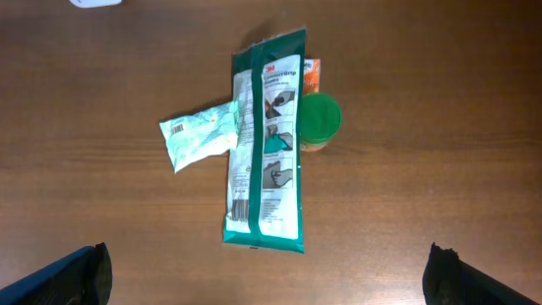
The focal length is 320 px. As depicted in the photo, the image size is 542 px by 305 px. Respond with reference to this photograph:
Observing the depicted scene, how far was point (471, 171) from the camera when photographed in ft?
1.63

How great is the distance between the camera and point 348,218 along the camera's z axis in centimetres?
48.3

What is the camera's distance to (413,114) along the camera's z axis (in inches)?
20.27

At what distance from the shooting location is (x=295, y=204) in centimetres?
39.9

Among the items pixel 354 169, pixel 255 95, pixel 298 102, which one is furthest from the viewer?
pixel 354 169

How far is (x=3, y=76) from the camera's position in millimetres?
526

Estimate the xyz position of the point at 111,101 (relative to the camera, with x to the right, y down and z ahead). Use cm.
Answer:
(-26.4, -8.4, 51.7)

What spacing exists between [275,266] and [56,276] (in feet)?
1.39

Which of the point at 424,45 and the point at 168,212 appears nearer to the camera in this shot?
the point at 168,212

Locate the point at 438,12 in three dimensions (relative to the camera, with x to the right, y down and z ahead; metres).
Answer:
(0.286, -0.240, 0.551)

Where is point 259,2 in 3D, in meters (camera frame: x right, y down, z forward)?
(-0.021, -0.262, 0.554)

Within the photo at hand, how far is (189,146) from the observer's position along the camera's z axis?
1.556ft

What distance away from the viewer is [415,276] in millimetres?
469

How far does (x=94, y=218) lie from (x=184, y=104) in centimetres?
22.5

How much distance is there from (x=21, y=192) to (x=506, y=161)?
76.0cm

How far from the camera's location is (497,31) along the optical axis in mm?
543

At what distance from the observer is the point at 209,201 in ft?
1.60

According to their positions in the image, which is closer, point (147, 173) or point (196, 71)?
point (147, 173)

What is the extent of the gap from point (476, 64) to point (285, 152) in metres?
0.37

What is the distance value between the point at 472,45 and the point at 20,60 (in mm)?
771

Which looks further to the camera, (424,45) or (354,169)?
(424,45)

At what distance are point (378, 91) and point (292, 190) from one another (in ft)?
0.78

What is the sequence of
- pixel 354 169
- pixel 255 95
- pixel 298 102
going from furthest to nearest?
1. pixel 354 169
2. pixel 255 95
3. pixel 298 102
